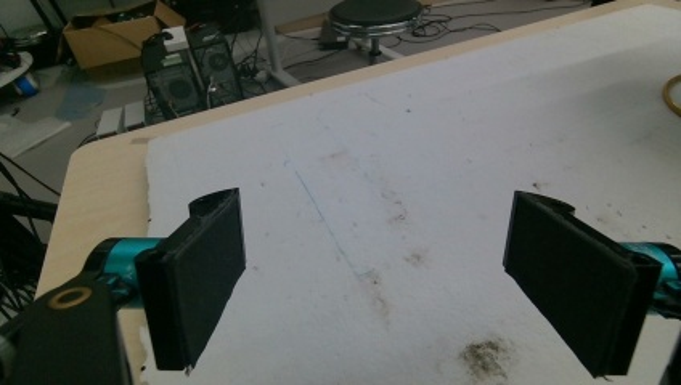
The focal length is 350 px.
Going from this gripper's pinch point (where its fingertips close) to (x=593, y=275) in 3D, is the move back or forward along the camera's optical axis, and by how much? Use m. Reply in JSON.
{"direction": "back", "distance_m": 0.042}

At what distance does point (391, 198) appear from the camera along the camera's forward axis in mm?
292

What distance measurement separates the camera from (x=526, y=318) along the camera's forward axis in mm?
208

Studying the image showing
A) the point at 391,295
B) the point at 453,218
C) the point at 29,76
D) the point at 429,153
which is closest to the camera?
the point at 391,295

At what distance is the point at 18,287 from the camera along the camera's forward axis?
3.186 ft

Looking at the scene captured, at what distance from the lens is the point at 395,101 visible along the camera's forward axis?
0.408 metres

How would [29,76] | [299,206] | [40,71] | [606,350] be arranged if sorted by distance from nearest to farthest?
[606,350] < [299,206] < [29,76] < [40,71]

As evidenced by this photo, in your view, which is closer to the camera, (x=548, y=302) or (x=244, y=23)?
(x=548, y=302)

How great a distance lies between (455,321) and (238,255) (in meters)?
0.163

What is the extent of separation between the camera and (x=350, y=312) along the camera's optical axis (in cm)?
22.0

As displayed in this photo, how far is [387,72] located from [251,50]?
203.5 cm

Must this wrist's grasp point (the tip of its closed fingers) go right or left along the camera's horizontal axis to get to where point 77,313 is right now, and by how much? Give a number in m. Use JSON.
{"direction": "left", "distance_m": 0.054}

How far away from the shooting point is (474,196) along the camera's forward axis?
0.286 m

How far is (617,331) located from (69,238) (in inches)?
14.98

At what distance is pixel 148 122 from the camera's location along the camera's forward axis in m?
1.473

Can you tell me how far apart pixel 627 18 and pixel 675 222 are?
1.561 ft

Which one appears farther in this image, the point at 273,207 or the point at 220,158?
the point at 220,158

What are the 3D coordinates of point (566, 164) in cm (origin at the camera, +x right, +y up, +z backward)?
(20.0, 2.5, -30.7)

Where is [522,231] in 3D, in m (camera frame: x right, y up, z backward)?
(0.050, -0.011, -0.095)

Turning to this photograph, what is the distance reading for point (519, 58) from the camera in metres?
0.472

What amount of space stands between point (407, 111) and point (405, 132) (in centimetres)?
4.2

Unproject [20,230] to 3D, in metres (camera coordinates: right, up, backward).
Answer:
(-0.891, -0.104, -0.961)

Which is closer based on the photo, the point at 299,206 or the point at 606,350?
the point at 606,350

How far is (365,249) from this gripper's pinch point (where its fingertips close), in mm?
146

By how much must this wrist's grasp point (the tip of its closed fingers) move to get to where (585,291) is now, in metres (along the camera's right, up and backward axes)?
(0.042, -0.014, 0.040)

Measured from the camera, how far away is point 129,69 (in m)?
2.249

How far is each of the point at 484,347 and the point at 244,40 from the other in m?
2.604
